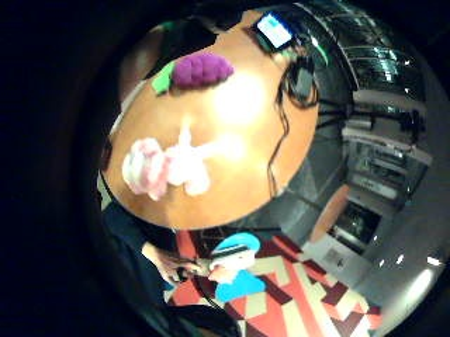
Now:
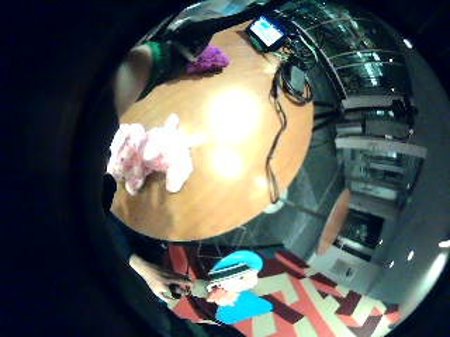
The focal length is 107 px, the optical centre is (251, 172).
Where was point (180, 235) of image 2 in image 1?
[194, 224]
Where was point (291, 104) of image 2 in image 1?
[296, 109]
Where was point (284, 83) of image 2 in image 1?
[290, 88]
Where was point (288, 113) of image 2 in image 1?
[292, 118]
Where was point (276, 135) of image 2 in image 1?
[278, 141]
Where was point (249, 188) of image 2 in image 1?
[251, 188]
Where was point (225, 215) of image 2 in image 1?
[231, 209]
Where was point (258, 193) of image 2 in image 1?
[258, 191]
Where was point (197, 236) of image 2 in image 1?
[208, 225]
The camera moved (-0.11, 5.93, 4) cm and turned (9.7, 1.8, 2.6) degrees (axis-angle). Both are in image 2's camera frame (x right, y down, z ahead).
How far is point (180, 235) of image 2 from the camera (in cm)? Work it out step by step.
In image 1: (194, 224)
Lens distortion: too large to triangulate
Estimated depth: about 19.8 cm
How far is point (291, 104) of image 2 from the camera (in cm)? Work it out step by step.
In image 1: (296, 109)
Lens distortion: too large to triangulate
Estimated depth: about 29.2 cm
